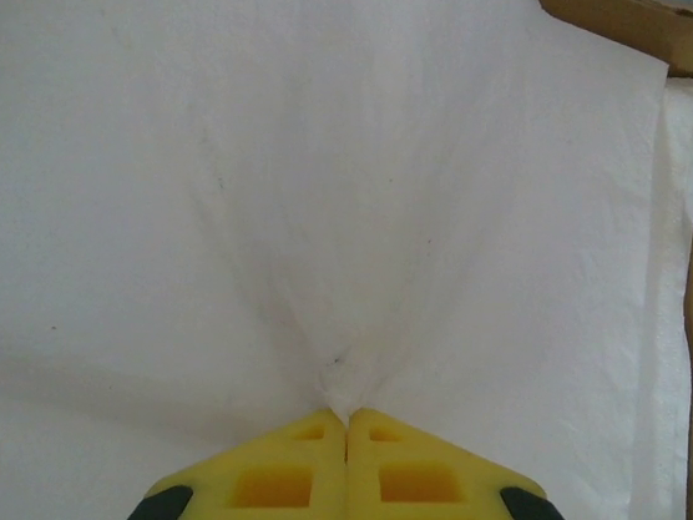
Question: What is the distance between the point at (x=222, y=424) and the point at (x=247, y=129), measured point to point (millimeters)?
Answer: Close to 75 millimeters.

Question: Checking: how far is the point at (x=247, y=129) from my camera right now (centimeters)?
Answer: Depth: 12.7 centimeters.

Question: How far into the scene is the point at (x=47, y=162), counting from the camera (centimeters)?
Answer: The camera is 12.1 centimeters from the point at (x=47, y=162).

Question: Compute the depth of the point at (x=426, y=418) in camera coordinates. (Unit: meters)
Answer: That's 0.128 meters.

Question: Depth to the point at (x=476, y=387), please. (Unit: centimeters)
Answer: 13.3 centimeters or so.

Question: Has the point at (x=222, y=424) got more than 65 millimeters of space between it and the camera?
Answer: yep

